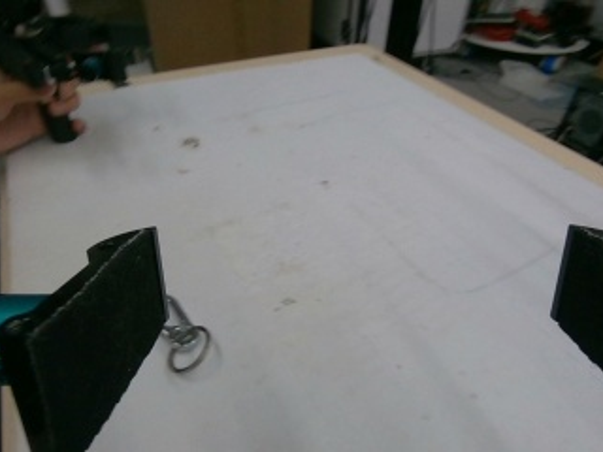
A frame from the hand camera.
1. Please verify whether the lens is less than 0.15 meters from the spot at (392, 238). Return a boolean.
False
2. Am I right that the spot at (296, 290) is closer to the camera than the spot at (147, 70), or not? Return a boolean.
True
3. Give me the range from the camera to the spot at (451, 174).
0.407 meters
